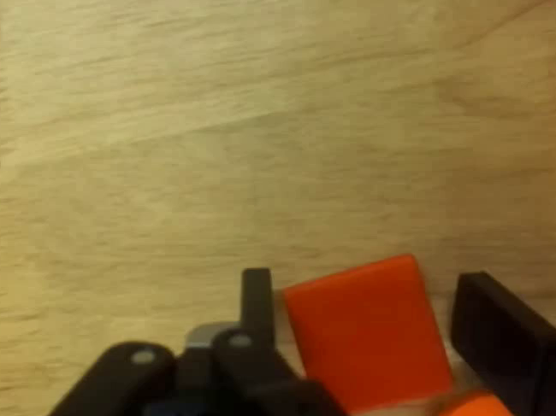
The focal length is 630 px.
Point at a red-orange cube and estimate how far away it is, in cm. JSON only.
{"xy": [371, 338], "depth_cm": 14.5}
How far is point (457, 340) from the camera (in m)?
0.17
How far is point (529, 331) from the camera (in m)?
0.13
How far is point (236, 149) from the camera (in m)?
0.18
